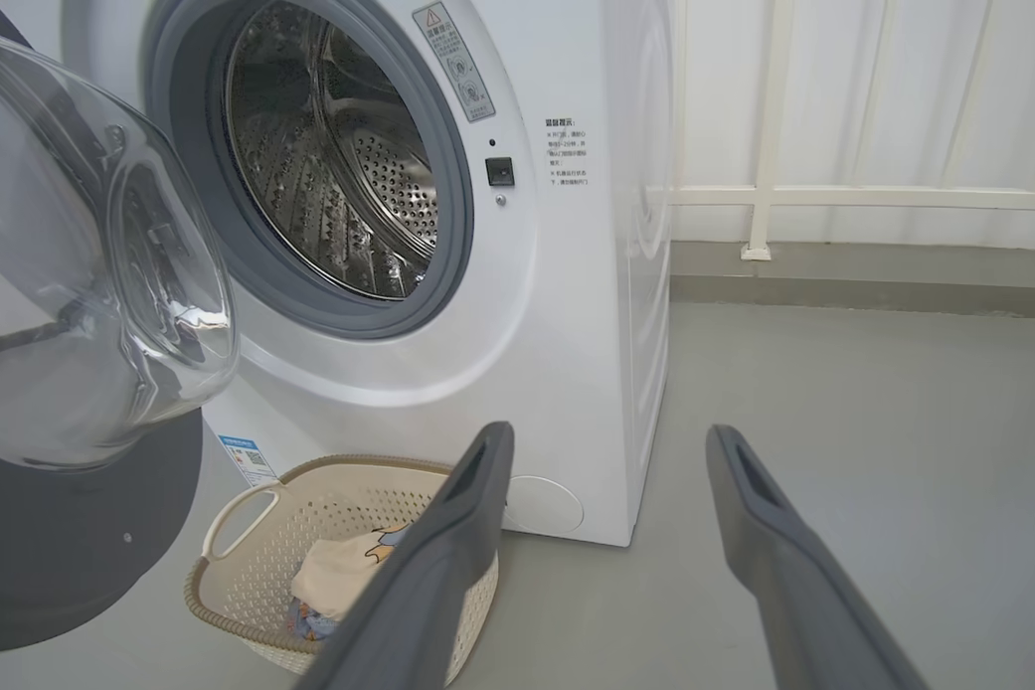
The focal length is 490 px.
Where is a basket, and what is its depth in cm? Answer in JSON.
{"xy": [349, 493], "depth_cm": 60.3}
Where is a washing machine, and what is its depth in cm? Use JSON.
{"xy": [389, 135], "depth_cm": 61.9}
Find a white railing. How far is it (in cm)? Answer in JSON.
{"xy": [765, 195], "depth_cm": 108.6}
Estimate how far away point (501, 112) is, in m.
0.359
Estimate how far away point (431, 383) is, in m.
0.520
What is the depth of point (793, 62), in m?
1.011
